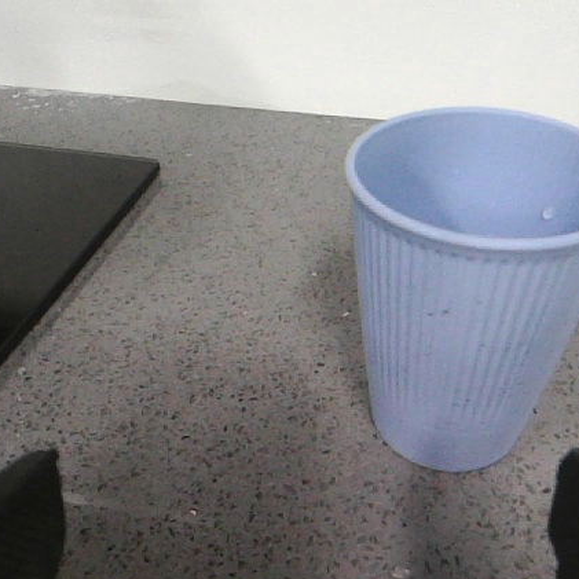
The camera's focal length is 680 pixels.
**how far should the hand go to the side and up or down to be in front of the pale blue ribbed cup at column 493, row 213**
That's 60 mm right and 21 mm up.

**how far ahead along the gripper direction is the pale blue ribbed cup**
Looks like 135 mm.

